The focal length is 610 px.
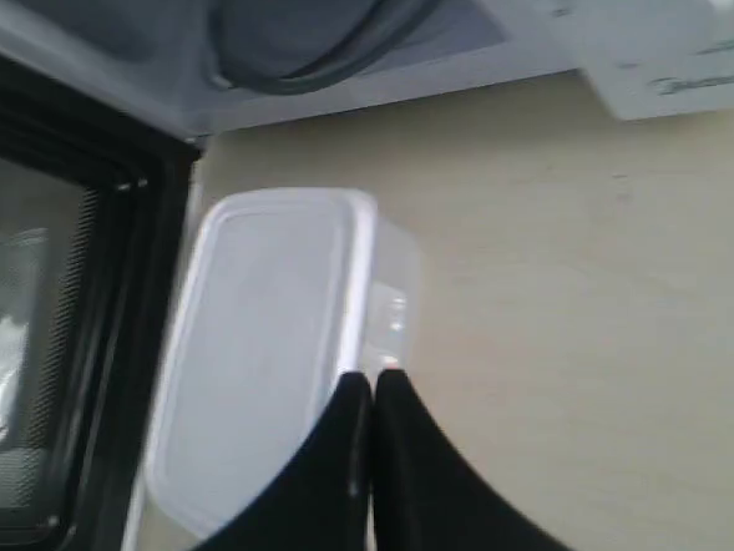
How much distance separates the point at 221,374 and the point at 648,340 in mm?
221

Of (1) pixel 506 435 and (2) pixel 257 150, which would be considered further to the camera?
(2) pixel 257 150

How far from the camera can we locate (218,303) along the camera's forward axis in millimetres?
368

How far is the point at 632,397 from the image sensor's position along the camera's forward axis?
261 millimetres

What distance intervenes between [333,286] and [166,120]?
0.752 feet

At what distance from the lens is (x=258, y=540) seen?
6.6 cm

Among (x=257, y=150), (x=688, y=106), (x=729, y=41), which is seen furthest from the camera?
(x=257, y=150)

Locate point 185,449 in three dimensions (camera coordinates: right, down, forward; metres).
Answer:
(-0.101, 0.097, 0.351)

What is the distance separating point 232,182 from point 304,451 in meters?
0.430

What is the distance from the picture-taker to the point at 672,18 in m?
0.179

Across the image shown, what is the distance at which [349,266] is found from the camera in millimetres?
305

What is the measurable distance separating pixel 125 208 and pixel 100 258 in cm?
4.2

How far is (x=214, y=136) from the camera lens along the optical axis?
51.4cm

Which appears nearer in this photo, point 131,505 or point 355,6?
point 355,6

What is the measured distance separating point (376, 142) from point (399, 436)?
33.1 cm

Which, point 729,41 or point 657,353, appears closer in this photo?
point 729,41

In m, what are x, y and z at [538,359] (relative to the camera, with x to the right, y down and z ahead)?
(0.081, 0.040, 0.292)

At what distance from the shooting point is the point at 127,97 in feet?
1.410

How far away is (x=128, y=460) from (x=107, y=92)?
9.92 inches

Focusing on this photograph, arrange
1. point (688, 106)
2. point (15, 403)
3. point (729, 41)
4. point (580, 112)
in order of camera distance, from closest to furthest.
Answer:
point (729, 41) < point (688, 106) < point (580, 112) < point (15, 403)

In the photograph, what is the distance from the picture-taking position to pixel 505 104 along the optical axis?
34.7 cm

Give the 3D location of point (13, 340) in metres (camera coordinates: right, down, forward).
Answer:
(-0.230, 0.042, 0.408)

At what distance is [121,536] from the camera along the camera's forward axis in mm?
429
